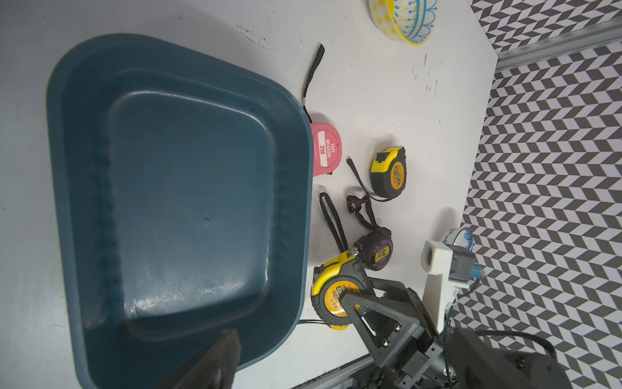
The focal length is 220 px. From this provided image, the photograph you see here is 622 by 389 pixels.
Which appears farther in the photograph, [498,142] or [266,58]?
[498,142]

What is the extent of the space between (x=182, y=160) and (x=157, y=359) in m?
0.169

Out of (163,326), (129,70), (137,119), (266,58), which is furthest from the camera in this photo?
(266,58)

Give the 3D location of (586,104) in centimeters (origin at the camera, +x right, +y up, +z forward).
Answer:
(65.3, 20.4, 48.1)

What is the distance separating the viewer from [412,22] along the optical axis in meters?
0.342

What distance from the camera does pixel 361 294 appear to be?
0.798 feet

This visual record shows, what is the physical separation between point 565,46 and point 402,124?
20.04 inches

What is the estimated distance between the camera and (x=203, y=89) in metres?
0.210

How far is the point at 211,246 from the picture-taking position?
0.251 metres

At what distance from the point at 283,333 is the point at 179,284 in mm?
118

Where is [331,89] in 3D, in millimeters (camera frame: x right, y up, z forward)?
(31, 138, 321)

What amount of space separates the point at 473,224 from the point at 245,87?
742 mm

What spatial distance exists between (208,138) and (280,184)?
8.5 cm

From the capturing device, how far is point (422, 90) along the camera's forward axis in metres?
0.446

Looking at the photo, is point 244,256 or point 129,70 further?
point 244,256

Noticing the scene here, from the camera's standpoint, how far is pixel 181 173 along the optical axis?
0.229 m

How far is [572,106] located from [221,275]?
831 millimetres

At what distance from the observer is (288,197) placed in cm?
25.4

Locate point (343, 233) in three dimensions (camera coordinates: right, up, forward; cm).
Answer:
(5.4, -6.0, 35.3)

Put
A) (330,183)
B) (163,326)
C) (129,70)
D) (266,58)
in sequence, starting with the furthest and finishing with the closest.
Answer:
(330,183), (266,58), (163,326), (129,70)

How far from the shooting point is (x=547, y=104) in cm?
54.0

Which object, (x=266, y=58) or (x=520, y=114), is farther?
(x=520, y=114)

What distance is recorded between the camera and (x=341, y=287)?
247 millimetres
